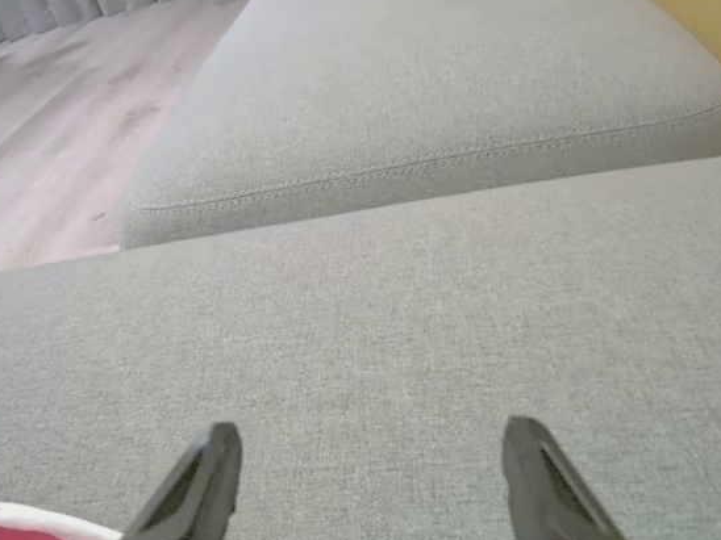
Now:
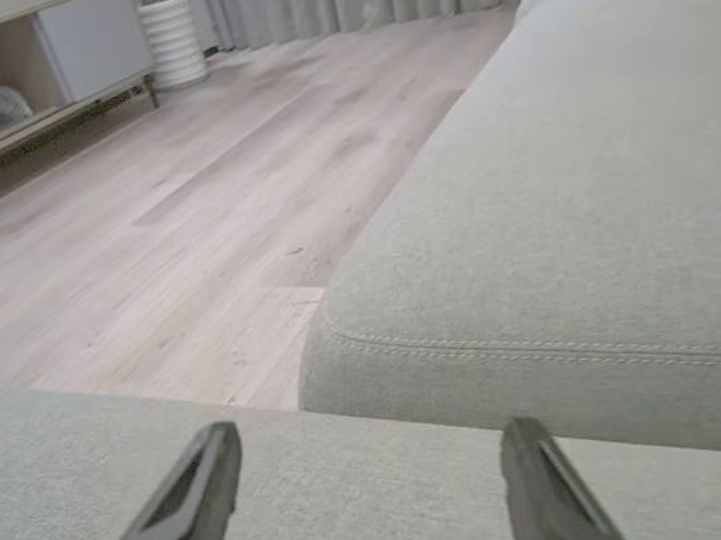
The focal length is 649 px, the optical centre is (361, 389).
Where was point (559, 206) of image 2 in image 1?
[298, 92]
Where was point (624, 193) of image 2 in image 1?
[342, 76]
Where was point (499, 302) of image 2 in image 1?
[262, 159]
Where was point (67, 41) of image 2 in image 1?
out of view
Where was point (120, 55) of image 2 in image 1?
out of view
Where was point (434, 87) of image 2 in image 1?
[207, 57]
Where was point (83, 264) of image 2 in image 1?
out of view
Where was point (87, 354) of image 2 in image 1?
out of view
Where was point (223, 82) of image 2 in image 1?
out of view
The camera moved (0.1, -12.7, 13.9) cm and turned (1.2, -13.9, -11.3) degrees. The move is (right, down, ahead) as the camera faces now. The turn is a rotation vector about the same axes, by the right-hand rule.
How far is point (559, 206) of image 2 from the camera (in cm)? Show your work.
Same point in image 1: (298, 92)
Lens distortion: small
With the camera's turn undone = (298, 92) rotated by (-1.2, 13.9, 11.3) degrees = (514, 112)
Shift in y = 112 - 206 = -94 px
Pixels from centre = 112 - 389 = -277 px
Depth = (focal length × move down - pixels from centre × move ahead) / shift = (649 × (-12.7) - (-277) × 13.9) / (-94) = (-8242.3 - (-3850.3)) / (-94) = -4392 / (-94) = 46.7 cm
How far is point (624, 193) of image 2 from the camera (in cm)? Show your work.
Same point in image 1: (342, 76)
Lens distortion: small
With the camera's turn undone = (342, 76) rotated by (-1.2, 13.9, 11.3) degrees = (563, 100)
Shift in y = 100 - 193 = -93 px
Pixels from centre = 100 - 389 = -289 px
Depth = (focal length × move down - pixels from centre × move ahead) / shift = (649 × (-12.7) - (-289) × 13.9) / (-93) = (-8242.3 - (-4017.1)) / (-93) = -4225.2 / (-93) = 45.4 cm
